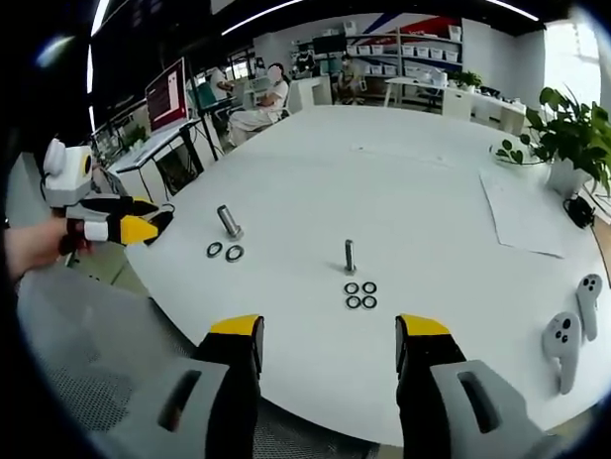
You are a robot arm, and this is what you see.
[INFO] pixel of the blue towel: Not in view
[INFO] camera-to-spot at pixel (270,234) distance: 0.36 meters
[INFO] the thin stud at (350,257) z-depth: 0.26 meters
